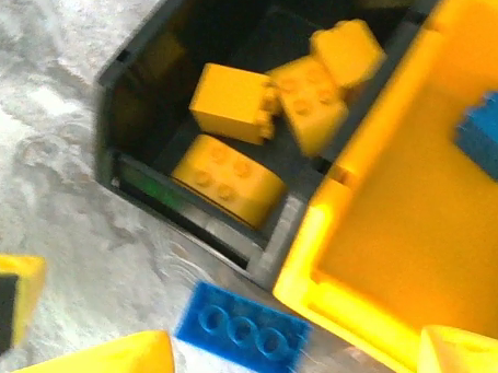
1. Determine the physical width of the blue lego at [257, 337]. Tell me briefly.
Width-wise, the blue lego at [257, 337] comes in at 31 millimetres.
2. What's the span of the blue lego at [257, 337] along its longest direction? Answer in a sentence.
Physically, the blue lego at [257, 337] is about 62 millimetres in length.
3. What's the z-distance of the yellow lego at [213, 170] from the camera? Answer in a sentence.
The camera sees the yellow lego at [213, 170] at a depth of 246 millimetres.
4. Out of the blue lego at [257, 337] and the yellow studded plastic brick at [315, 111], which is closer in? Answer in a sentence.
Of the blue lego at [257, 337] and the yellow studded plastic brick at [315, 111], nearest the camera position is the blue lego.
